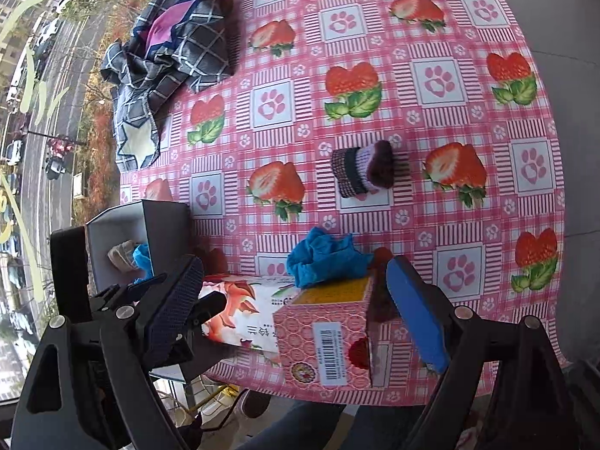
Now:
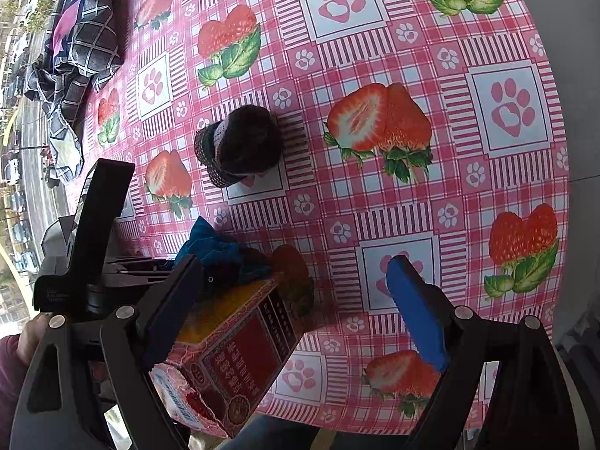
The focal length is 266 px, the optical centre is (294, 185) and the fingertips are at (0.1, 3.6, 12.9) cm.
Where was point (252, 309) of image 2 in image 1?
[363, 299]
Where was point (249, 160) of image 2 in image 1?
[386, 181]
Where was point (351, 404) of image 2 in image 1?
[411, 385]
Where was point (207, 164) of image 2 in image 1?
[343, 179]
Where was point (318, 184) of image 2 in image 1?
[414, 204]
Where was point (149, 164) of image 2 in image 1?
[256, 170]
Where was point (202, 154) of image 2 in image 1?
[342, 171]
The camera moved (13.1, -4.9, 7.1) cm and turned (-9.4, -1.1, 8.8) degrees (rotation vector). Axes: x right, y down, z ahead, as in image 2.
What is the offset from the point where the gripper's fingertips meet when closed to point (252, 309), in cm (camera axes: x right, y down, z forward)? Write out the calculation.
Same point in image 1: (363, 299)
Lens distortion: too large to triangulate
Depth by eye ≈ 19.1 cm
Right of the camera ≈ -3.3 cm
Down from the camera ≈ 9.7 cm
From the fingertips = (right, down, depth) - fingertips = (-3.3, 9.7, 19.1) - (0.1, 3.6, 12.9) = (-3.4, 6.1, 6.2) cm
Between the fingers? no
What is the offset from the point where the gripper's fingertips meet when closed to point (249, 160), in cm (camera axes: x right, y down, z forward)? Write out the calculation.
Same point in image 1: (386, 181)
Lens distortion: small
Corrected for the turn = (386, 181) rotated by (9.4, 1.1, -8.8) degrees = (389, 122)
Shift in x = 389 - 249 = 140 px
Pixels from centre = 389 - 294 = 95 px
Depth = (focal length * move right - pixels from centre * move ahead) / shift = (266 * 13.1 - 95 * 7.1) / 140 = (3484.6 - 674.5) / 140 = 2810.1 / 140 = 20.1 cm
Right of the camera = (x - centre x) * depth / focal length = (249 - 294) * 20.1 / 266 = -3.4 cm
Down from the camera = (y - centre y) * depth / focal length = (160 - 185) * 20.1 / 266 = -1.9 cm
From the fingertips = (right, down, depth) - fingertips = (-3.4, -1.9, 20.1) - (0.1, 3.6, 12.9) = (-3.5, -5.5, 7.2) cm
Between the fingers? no
